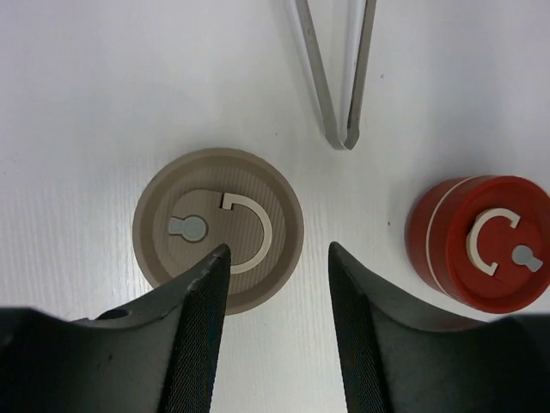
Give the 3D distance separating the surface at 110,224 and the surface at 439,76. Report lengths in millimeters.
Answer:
329 mm
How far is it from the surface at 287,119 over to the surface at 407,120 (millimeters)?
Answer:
118 mm
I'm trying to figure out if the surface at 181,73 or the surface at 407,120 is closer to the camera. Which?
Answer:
the surface at 181,73
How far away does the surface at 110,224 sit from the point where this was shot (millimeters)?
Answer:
272 mm
